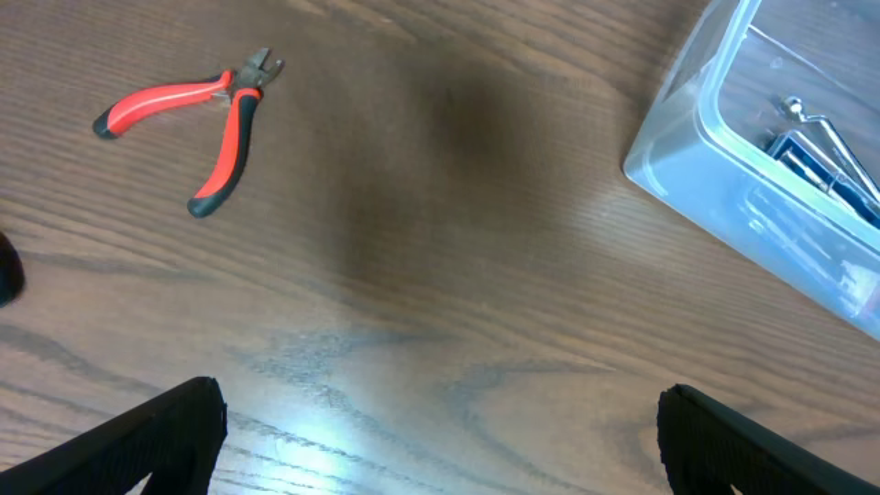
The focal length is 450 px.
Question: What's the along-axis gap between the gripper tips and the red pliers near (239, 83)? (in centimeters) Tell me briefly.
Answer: Something like 21.7 cm.

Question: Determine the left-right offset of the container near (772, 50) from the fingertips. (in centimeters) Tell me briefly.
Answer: Just about 24.7 cm to the right.

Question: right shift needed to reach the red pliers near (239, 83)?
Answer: No

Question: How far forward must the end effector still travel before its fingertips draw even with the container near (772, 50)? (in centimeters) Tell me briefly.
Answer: I'd say 29.4 cm.

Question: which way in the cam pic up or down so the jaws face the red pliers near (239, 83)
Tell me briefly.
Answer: Up, in the camera frame.

